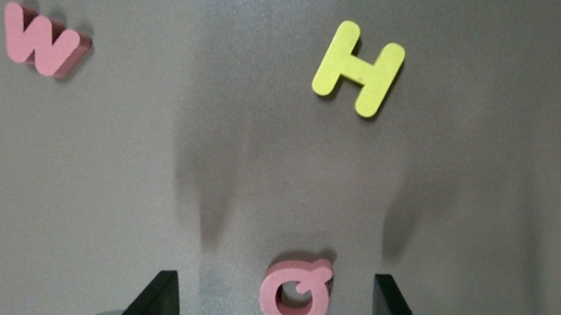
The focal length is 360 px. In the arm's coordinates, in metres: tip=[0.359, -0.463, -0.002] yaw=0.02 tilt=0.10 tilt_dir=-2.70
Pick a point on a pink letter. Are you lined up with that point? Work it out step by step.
Pink letter: pixel (298, 296)
Where the gripper would land: (276, 292)
Gap right in the image ≈ 0.009 m
Gap up in the image ≈ -0.004 m
Image right, in the arm's axes = (cos(yaw), sin(yaw)) = (cos(0.02), sin(0.02)) = (1.000, 0.020)
Image up, in the arm's axes = (-sin(yaw), cos(yaw)) = (-0.020, 1.000)
Move = gap right * image right + gap up * image up = 0.009 * (1.000, 0.020) + (-0.004) * (-0.020, 1.000) = (0.009, -0.004) m
New position = tip + move = (0.359, -0.463) + (0.009, -0.004) = (0.368, -0.467) m
Length of the move = sqrt(0.009^2 + (-0.004)^2) = 0.010 m
Lined up (within 0.02 m)? 0.010 < 0.02, so yes
